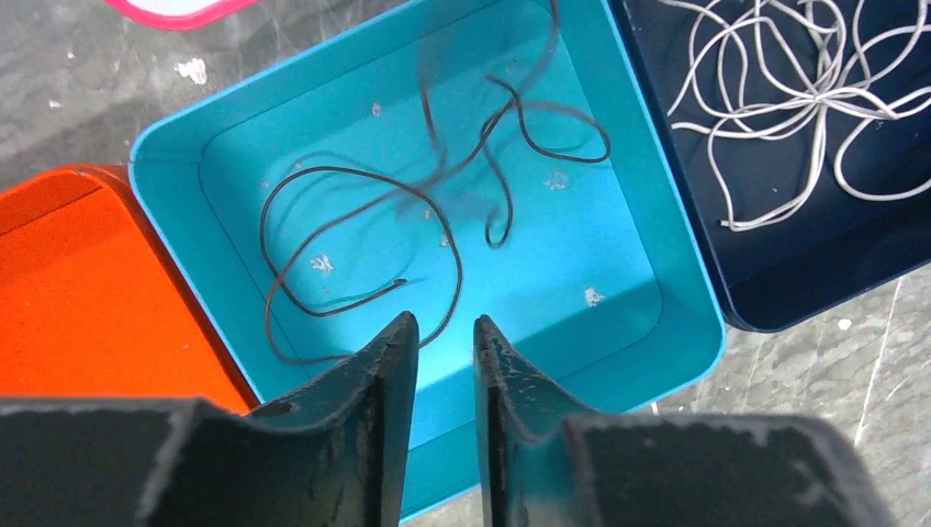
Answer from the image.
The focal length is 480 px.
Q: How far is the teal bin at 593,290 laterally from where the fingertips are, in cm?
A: Right: 7.2 centimetres.
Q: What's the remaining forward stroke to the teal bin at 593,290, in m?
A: About 0.066 metres.
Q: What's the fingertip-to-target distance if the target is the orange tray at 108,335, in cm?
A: About 18.7 centimetres.
